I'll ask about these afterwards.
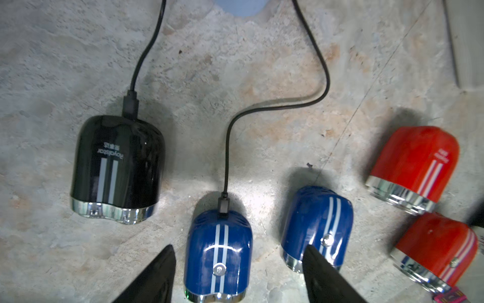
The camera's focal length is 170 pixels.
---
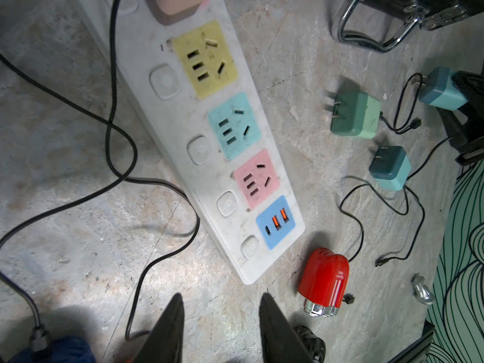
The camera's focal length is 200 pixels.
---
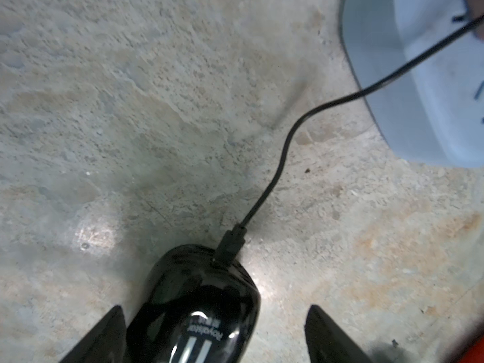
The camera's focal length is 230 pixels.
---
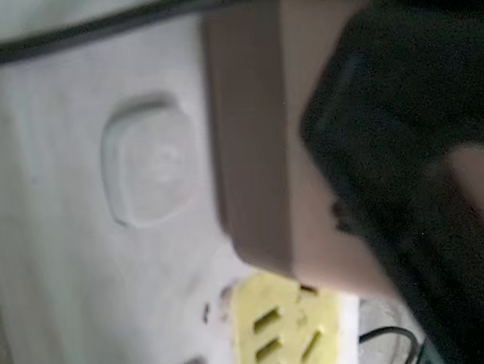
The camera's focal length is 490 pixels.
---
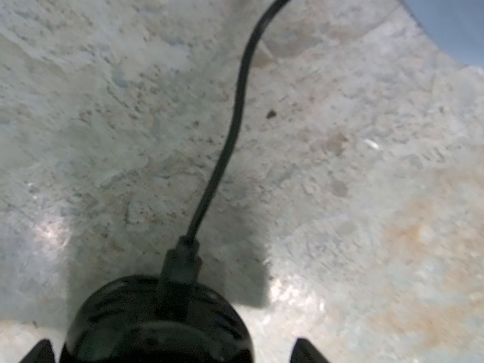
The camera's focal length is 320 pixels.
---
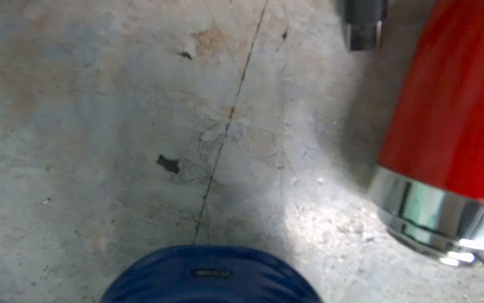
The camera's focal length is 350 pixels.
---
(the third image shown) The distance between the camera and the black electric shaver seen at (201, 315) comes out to 3 inches.
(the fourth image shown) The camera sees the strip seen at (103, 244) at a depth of 3 inches.
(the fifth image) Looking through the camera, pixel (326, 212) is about 4 inches away.
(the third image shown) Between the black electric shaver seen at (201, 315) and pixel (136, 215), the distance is 2 inches.
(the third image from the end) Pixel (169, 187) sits 3 inches from the camera.
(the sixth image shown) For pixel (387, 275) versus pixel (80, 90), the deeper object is pixel (387, 275).
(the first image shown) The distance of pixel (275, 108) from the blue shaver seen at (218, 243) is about 4 inches.
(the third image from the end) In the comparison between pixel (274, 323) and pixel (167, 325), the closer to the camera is pixel (167, 325).
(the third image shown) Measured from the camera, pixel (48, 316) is 4 inches away.
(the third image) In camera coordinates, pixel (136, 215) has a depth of 4 inches.
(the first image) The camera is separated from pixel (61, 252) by 6 inches.
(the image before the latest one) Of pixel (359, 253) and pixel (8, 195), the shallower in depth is pixel (8, 195).
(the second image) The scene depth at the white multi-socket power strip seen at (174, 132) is 5 inches.
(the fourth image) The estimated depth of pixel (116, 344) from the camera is 3 inches.
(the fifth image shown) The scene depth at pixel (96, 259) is 4 inches.
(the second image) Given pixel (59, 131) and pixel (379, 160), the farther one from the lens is pixel (379, 160).
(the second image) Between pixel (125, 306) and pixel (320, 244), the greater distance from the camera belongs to pixel (320, 244).
